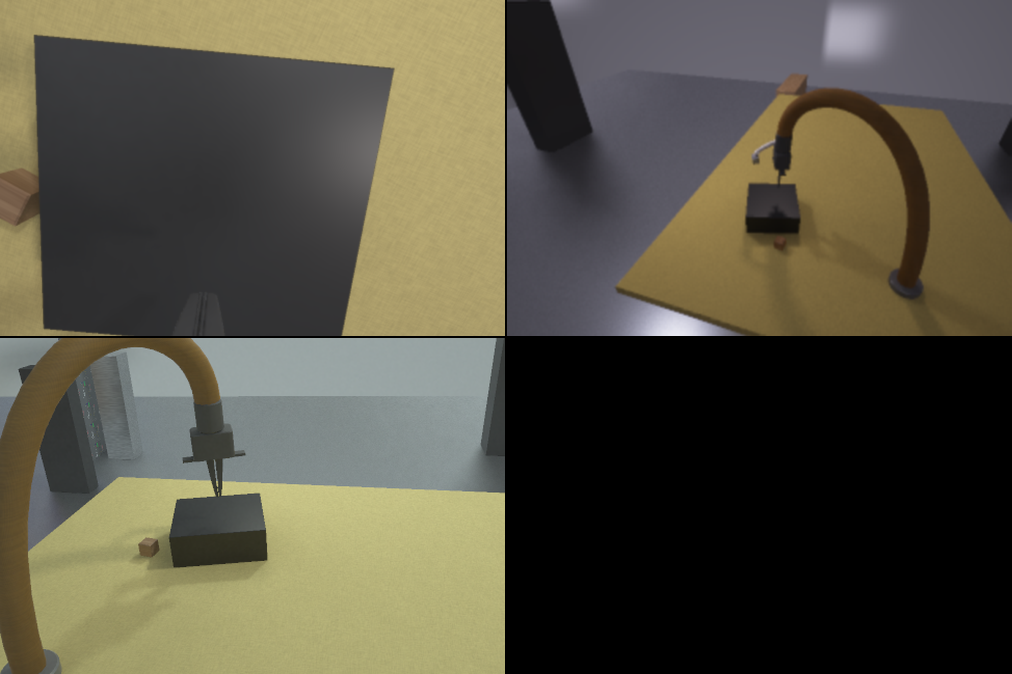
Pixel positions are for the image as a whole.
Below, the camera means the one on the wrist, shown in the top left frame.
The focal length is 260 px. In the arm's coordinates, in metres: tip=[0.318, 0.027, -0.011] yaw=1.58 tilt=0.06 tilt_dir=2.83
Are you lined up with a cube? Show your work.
Cube: at (12, 196)
Where the gripper would land: (209, 241)
Offset right in the picture ≈ -0.157 m
Offset up in the picture ≈ 0.014 m
Picture right, in the arm's axes = (cos(yaw), sin(yaw)) = (cos(1.58), sin(1.58)) = (-0.009, 1.000)
Picture up, in the arm's axes = (-sin(yaw), cos(yaw)) = (-1.000, -0.009)
Move = offset right × picture right + offset up × picture up = -0.157 × (-0.009, 1.000) + 0.014 × (-1.000, -0.009) = (-0.013, -0.157) m
New position = tip + move = (0.318, 0.027) + (-0.013, -0.157) = (0.305, -0.130) m
Distance to move = √((-0.013)² + (-0.157)²) = 0.158 m
Lined up (within 0.02 m)? 0.158 ≥ 0.02, so no
